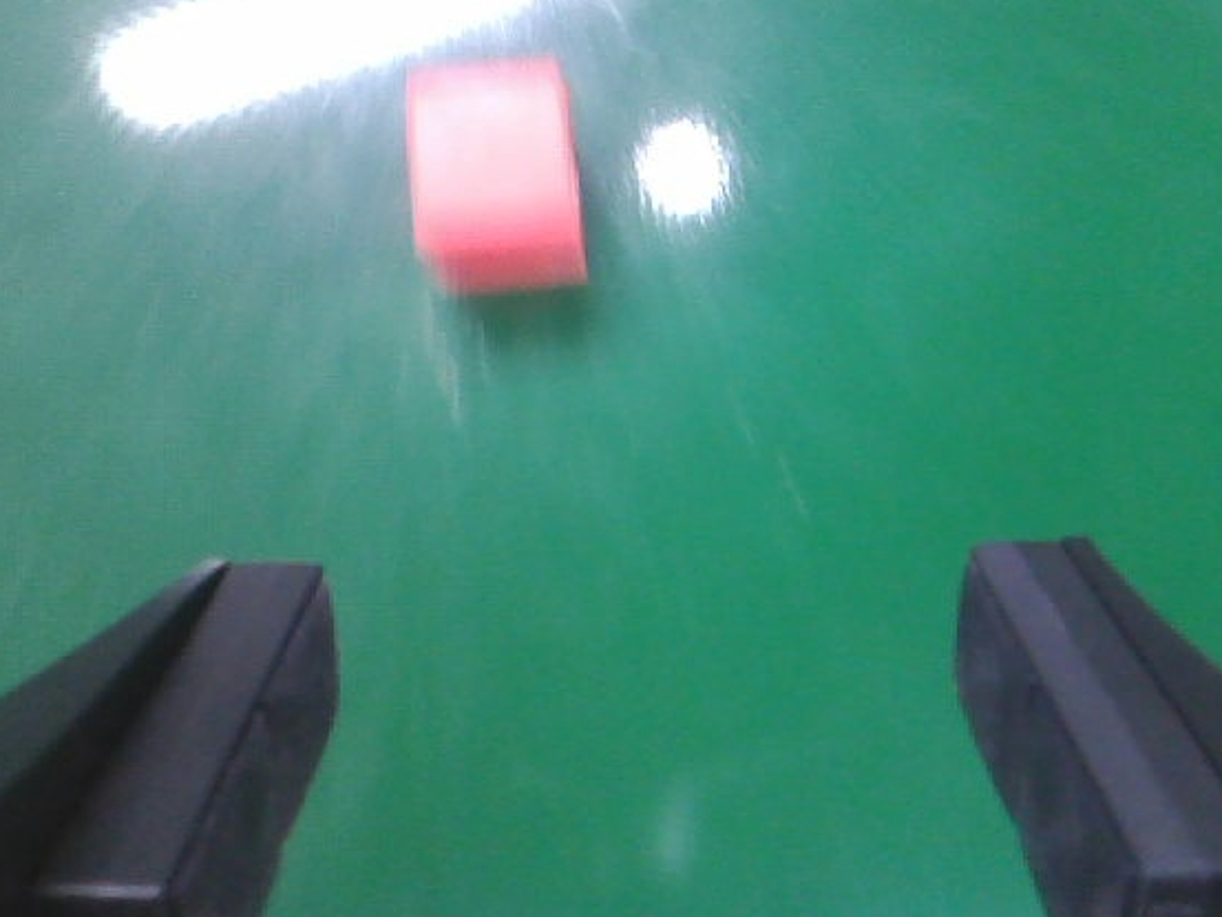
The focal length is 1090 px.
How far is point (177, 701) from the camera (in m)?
0.089
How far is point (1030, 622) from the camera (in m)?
0.097
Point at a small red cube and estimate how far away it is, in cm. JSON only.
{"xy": [496, 208], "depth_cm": 22.1}
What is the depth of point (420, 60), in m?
0.261
